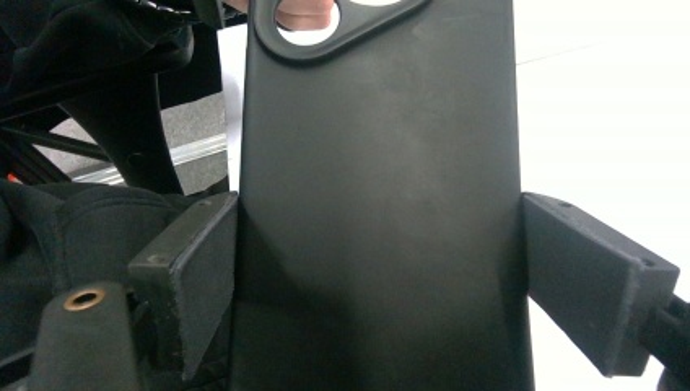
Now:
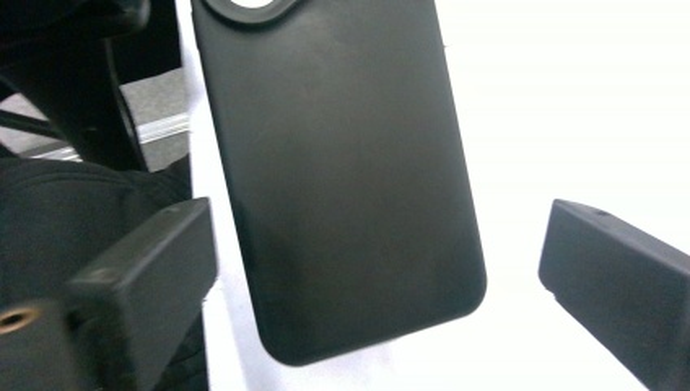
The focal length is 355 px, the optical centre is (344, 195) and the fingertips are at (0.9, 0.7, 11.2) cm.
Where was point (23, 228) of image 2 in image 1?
[86, 249]
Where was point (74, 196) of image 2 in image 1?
[127, 219]
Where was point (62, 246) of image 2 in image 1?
[116, 266]
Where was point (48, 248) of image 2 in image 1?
[105, 268]
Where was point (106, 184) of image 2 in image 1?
[153, 208]
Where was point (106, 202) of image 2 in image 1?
[153, 225]
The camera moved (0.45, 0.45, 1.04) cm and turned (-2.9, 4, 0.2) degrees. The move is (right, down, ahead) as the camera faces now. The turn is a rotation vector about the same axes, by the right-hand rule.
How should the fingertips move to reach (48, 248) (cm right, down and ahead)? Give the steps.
In image 1: (105, 268)
Lens distortion: small
With the camera's turn undone = (105, 268) rotated by (2.9, -4, -0.2) degrees = (70, 254)
Shift in x = 70 − 48 = 22 px
Pixels from centre = 70 − 344 = -274 px
Depth = (focal length × move right − pixels from centre × move ahead) ÷ shift = (355 × 0.45 − (-274) × 1.04) ÷ 22 = (159.75 − (-284.96)) ÷ 22 = 444.71 ÷ 22 = 20.2 cm
Right of the camera ≈ -17.1 cm
Down from the camera ≈ 3.1 cm
From the fingertips = (right, down, depth) − fingertips = (-17.1, 3.1, 20.2) − (0.9, 0.7, 11.2) = (-18.0, 2.4, 9.0) cm
Is that point where the fingertips would close? no
